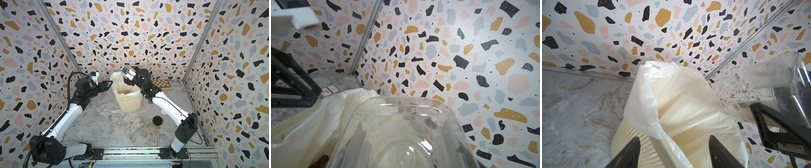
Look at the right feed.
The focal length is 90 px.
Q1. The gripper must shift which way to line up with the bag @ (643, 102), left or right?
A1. That's left.

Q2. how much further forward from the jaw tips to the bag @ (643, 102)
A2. About 1.5 in, forward only.

